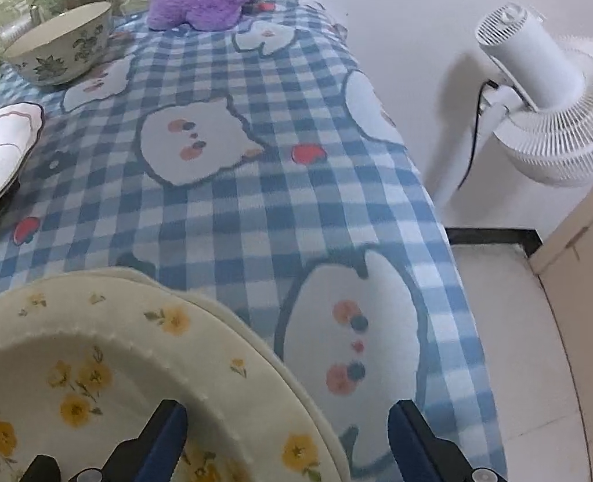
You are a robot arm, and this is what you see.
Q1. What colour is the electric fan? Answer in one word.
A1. White

Q2. What's the range from the camera to the surface at column 42, row 272?
A2. 6.7 inches

Q3. Check whether the distance from the camera to the surface at column 359, row 141 is below 4 inches. Reply YES or NO.
A3. NO

Q4. How far from the spot at pixel column 199, row 302 is the surface at column 354, row 315?
A4. 2.9 inches

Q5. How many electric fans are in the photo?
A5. There is one electric fan.

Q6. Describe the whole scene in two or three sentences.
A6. A table covered with a blue and white checked cloth, printed with white cartoon animals and red hearts, fills most of the view. A cream plate with yellow flowers is in the foreground, with another dish, a bowl and a fuzzy purple item further back. A fan stands on the right by a pale wall, and the dark tips of a gripper show at the bottom.

Q7. I'd like the distance from the camera to the spot at pixel column 199, row 302.
A7. 5.2 inches

